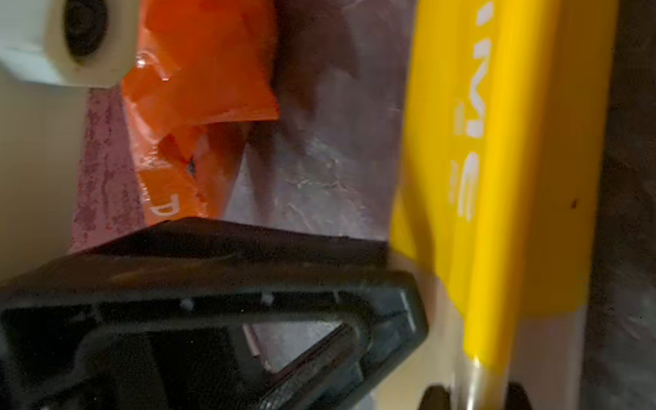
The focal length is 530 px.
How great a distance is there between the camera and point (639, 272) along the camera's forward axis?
11.9 cm

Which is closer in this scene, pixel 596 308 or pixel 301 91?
pixel 596 308

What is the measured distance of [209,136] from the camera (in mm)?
292

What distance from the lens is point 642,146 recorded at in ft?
0.370

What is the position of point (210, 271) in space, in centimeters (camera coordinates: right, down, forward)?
(-2.3, 1.2, 12.7)

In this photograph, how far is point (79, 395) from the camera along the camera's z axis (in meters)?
0.125

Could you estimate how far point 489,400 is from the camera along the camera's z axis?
8.1 cm

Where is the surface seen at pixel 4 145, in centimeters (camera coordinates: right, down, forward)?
(-7.3, -1.5, 14.8)

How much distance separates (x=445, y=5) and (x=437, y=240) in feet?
0.174

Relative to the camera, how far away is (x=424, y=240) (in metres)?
0.132

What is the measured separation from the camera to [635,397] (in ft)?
0.411

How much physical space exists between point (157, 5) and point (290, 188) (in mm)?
115

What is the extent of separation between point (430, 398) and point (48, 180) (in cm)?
11.7

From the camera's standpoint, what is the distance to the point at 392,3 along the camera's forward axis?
0.676 feet

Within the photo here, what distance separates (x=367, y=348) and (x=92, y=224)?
0.541 metres

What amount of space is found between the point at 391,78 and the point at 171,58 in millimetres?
101

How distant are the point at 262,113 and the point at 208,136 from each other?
0.055 metres

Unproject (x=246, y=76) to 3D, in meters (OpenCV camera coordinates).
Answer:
(-0.034, -0.055, 0.250)

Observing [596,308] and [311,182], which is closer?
[596,308]

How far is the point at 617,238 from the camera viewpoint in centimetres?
12.3
